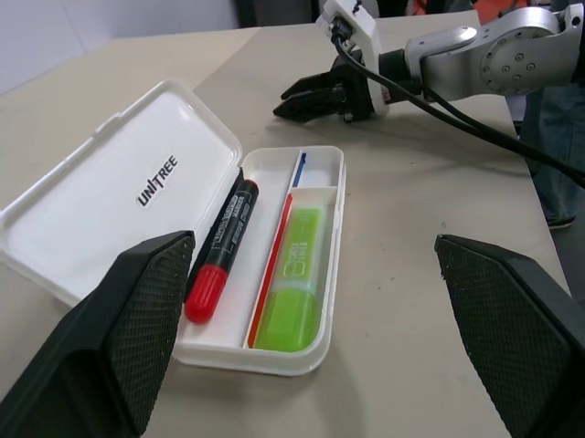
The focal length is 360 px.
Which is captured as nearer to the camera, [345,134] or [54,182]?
[54,182]

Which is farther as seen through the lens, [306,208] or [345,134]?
[345,134]

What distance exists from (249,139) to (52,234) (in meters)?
0.24

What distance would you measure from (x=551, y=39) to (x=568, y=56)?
1.9 centimetres

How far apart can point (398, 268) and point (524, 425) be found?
0.530 ft

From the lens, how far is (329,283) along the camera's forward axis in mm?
206

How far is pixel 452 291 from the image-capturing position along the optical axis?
95 mm

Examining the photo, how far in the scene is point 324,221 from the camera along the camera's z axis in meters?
0.25

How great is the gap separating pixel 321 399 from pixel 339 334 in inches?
1.42

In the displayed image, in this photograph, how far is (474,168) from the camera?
0.937ft

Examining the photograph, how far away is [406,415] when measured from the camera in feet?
0.53

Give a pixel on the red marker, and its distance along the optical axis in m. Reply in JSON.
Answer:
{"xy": [223, 250], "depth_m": 0.228}

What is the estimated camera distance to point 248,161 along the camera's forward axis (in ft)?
1.04

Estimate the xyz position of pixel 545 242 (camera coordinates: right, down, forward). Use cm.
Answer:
(16.0, 1.4, 22.3)

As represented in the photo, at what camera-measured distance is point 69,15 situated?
2.602ft

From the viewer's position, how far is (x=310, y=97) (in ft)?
1.18

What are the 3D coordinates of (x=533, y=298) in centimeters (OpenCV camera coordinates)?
(4.4, 1.4, 6.4)

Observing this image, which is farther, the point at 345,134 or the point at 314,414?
the point at 345,134
